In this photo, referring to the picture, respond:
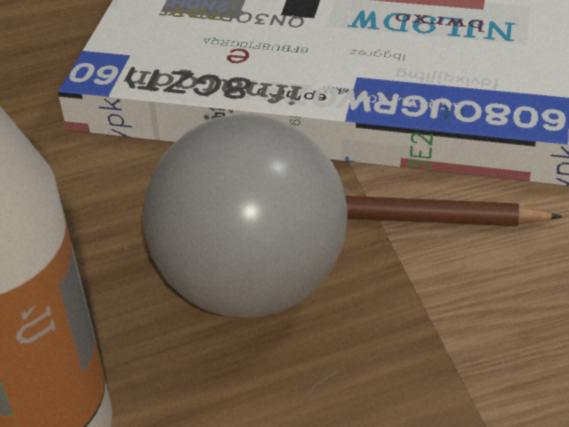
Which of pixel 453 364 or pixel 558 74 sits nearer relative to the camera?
pixel 453 364

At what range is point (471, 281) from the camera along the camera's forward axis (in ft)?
1.206

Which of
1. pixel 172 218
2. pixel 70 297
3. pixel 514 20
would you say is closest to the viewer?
pixel 70 297

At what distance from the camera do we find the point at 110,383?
0.342 m

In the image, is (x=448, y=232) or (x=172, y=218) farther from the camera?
(x=448, y=232)

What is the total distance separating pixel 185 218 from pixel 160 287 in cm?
5.9

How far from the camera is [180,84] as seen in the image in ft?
1.381

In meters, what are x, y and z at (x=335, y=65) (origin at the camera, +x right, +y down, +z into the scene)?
(0.021, -0.060, 0.426)

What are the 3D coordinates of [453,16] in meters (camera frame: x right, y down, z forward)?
(0.072, -0.083, 0.449)

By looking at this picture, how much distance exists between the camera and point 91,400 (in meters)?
0.309

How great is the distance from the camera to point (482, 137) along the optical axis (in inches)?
15.47

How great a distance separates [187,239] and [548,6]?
8.50 inches

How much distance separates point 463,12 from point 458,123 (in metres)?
0.076

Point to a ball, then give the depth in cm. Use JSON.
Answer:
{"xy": [244, 215], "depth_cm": 31.4}

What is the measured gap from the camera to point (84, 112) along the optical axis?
42.7 cm

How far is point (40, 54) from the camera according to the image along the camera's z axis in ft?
1.565

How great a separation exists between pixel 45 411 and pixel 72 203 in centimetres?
12.6

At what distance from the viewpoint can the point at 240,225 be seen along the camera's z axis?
31.4 centimetres
